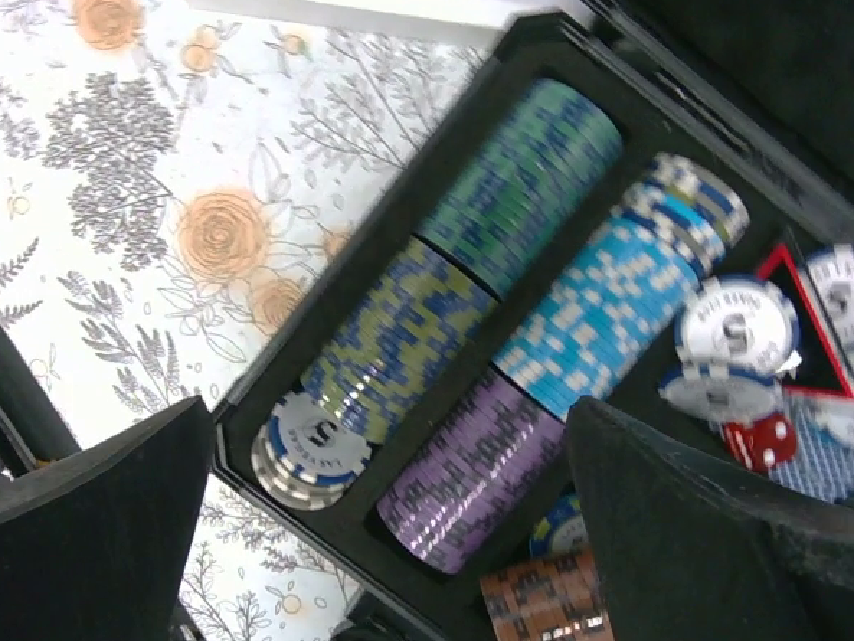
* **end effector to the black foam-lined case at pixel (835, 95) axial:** 11 cm
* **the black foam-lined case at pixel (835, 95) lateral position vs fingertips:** Right: 15 cm
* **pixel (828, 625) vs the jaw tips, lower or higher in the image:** Lower
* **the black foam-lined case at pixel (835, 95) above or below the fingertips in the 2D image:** Above
